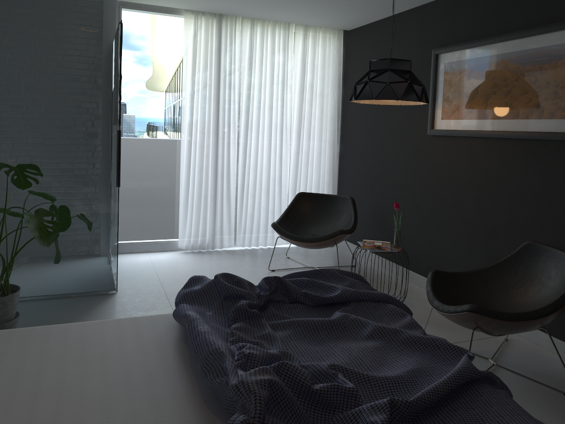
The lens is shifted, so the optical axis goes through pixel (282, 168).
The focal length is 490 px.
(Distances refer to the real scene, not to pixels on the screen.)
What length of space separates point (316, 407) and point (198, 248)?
390 centimetres

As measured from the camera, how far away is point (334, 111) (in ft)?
18.5

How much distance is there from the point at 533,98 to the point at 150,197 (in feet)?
11.9

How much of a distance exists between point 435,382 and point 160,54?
431cm

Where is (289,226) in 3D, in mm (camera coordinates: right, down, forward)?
(68, 574, 4813)

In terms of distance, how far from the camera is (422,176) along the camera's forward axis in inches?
169

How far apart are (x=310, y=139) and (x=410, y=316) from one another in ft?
12.1

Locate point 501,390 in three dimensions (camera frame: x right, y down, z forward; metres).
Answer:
(0.71, 0.72, 1.58)

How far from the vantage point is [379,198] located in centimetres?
492

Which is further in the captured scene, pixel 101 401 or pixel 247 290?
pixel 247 290

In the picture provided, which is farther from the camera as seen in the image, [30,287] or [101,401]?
[30,287]

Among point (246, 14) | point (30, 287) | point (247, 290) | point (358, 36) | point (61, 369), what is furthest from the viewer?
point (358, 36)

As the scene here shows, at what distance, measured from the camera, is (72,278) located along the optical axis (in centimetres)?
369

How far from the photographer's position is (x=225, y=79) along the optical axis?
5.13m

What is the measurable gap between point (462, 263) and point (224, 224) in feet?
8.25

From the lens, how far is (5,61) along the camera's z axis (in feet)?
11.2

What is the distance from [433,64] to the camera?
409cm

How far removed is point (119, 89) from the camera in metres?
3.76

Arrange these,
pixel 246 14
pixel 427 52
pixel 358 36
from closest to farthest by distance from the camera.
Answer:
pixel 427 52, pixel 246 14, pixel 358 36

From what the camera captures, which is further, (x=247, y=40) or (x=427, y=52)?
(x=247, y=40)

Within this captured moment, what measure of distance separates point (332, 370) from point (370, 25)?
4.18m

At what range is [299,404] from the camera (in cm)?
135

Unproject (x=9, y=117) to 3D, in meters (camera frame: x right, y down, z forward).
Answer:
(-1.93, -0.36, 3.45)
